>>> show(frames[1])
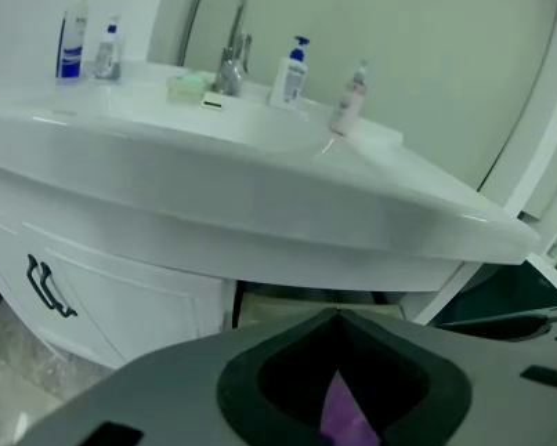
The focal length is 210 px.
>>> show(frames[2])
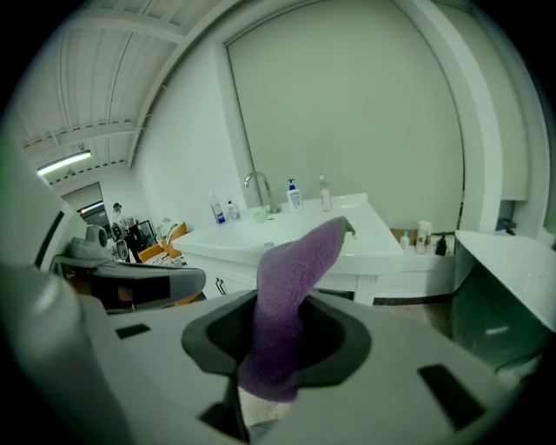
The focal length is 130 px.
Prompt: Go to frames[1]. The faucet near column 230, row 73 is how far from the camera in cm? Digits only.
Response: 40.7

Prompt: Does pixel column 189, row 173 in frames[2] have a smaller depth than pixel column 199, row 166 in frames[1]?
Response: No.

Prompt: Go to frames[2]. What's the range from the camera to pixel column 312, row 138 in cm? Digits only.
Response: 72.9

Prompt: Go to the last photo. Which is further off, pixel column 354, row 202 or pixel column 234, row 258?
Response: pixel column 354, row 202

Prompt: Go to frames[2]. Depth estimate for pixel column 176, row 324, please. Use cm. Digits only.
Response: 4.5

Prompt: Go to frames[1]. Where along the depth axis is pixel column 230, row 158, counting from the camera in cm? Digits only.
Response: 10.3

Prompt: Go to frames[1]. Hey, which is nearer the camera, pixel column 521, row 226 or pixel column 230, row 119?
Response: pixel column 521, row 226

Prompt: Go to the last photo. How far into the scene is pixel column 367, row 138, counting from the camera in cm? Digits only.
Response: 60.3

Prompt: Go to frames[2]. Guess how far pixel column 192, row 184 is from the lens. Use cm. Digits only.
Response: 110.9

